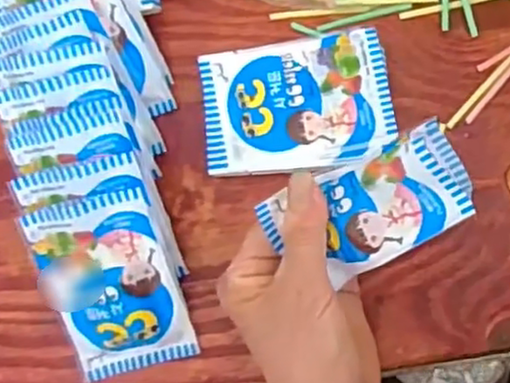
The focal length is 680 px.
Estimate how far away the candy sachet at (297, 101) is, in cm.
40.2
